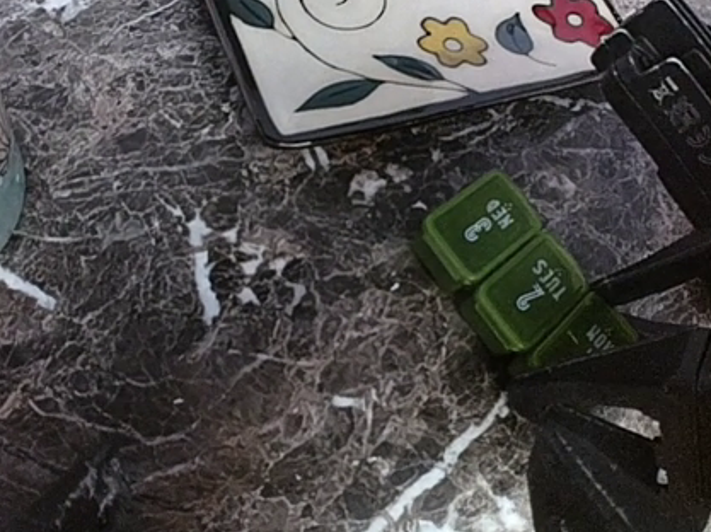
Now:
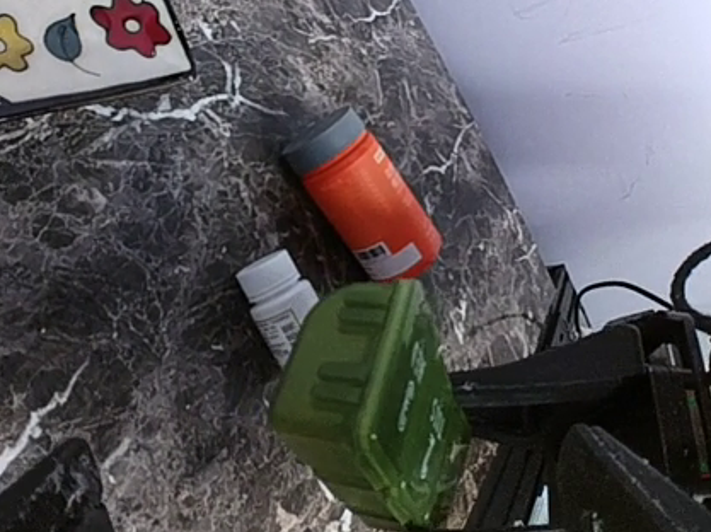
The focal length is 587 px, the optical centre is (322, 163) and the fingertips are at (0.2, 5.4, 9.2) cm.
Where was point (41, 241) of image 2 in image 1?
[516, 225]
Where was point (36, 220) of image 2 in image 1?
[510, 205]
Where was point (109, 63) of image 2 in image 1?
[562, 55]
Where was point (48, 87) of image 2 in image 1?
[510, 78]
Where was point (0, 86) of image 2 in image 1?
[465, 78]
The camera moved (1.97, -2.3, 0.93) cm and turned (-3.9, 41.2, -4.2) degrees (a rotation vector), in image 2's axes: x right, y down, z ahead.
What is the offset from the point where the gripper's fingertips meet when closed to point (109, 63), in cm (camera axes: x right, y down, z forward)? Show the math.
Same point in image 1: (562, 55)
Lens distortion: noticeable, but triangulation still works here
With the camera's turn undone = (562, 55) rotated by (3.9, -41.2, 4.2) degrees = (130, 17)
Disparity in y = 17 - 63 = -46 px
Pixels from centre = 17 - 163 = -146 px
Depth = (focal length × move down - pixels from centre × move ahead) / disparity = (587 × (-2.3) - (-146) × 0.93) / (-46) = (-1350.1 - (-135.78)) / (-46) = -1214.32 / (-46) = 26.4 cm
Right of the camera ≈ -10.1 cm
Down from the camera ≈ -4.7 cm
From the fingertips = (right, down, depth) - fingertips = (-10.1, -4.7, 26.4) - (0.2, 5.4, 9.2) = (-10.3, -10.1, 17.2) cm
Between the fingers? no
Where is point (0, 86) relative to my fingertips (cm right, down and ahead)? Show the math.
Same point in image 1: (465, 78)
Lens distortion: too large to triangulate
Depth by eye ≈ 21.0 cm
Right of the camera ≈ -12.9 cm
Down from the camera ≈ -3.1 cm
From the fingertips = (right, down, depth) - fingertips = (-12.9, -3.1, 21.0) - (0.2, 5.4, 9.2) = (-13.1, -8.5, 11.8) cm
Between the fingers? no
